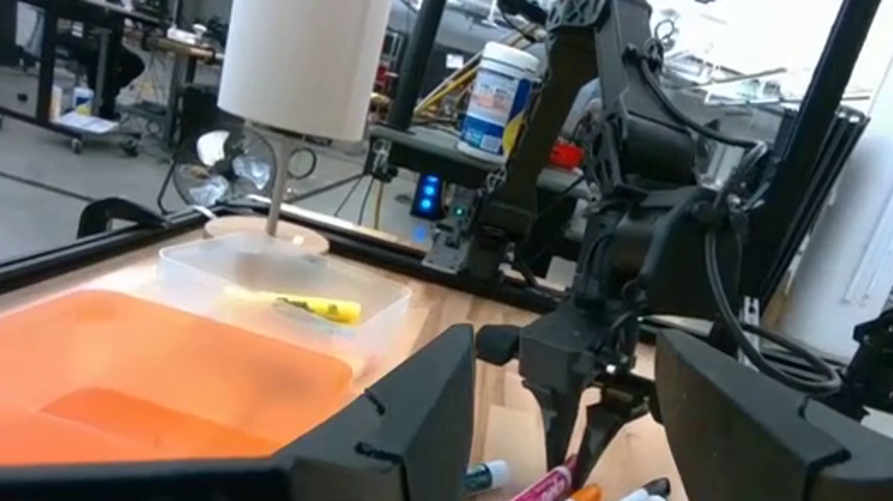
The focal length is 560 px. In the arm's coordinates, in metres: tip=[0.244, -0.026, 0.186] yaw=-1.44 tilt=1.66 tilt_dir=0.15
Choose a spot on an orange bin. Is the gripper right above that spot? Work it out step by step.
Orange bin: pixel (115, 378)
Where the gripper would land: below the picture
Error right in the picture ≈ -0.235 m
Error up in the picture ≈ 0.235 m
Picture right, in the arm's axes = (cos(yaw), sin(yaw)) = (cos(-1.44), sin(-1.44)) = (0.130, -0.991)
Picture up, in the arm's axes = (-sin(yaw), cos(yaw)) = (0.991, 0.130)
Move = error right · picture right + error up · picture up = -0.235 · (0.130, -0.991) + 0.235 · (0.991, 0.130) = (0.202, 0.263) m
Goal = tip + move = (0.244, -0.026) + (0.202, 0.263) = (0.446, 0.237) m
Length of the move = √(0.202² + 0.263²) = 0.332 m
Lined up (within 0.02 m)? 0.332 ≥ 0.02, so no
